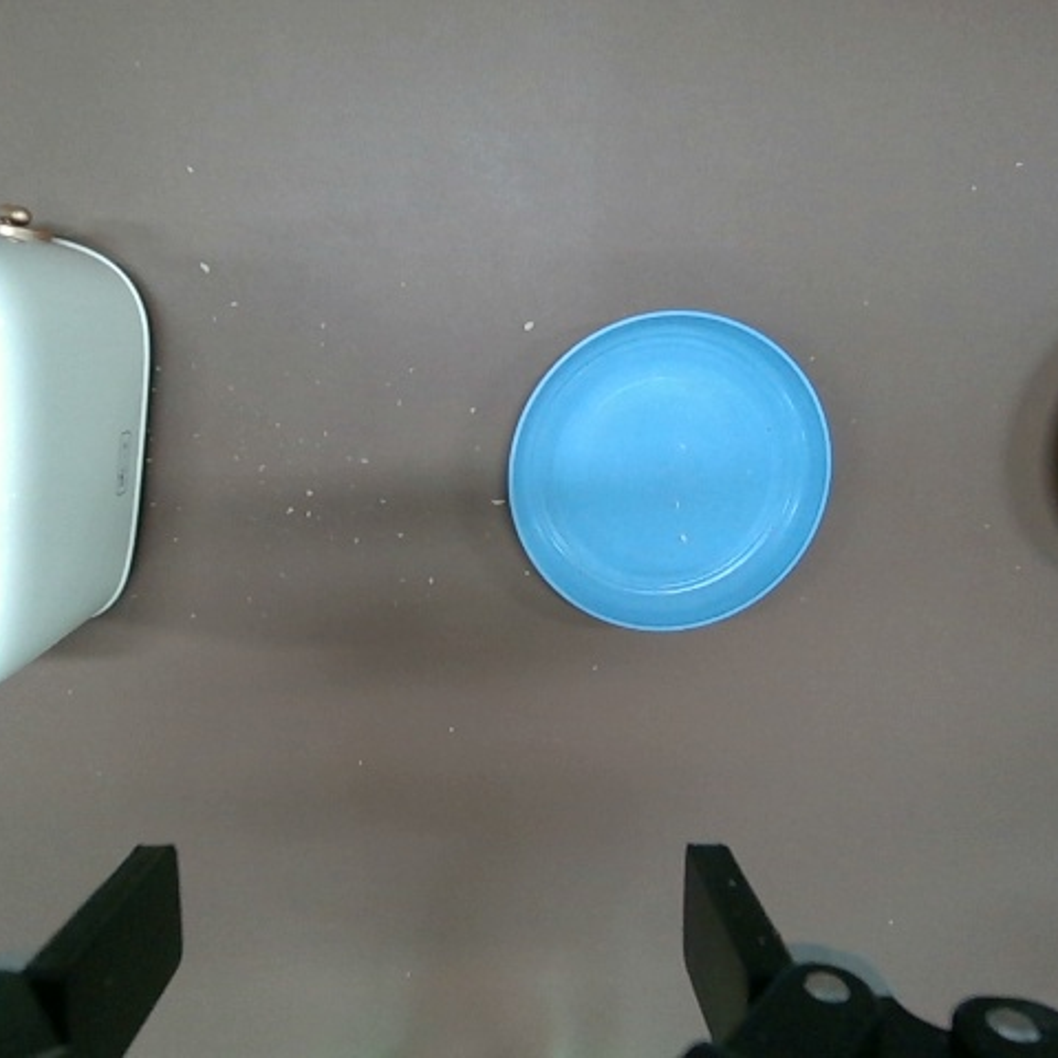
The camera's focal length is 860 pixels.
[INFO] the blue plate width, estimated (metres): 0.201
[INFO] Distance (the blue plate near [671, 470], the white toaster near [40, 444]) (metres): 0.354
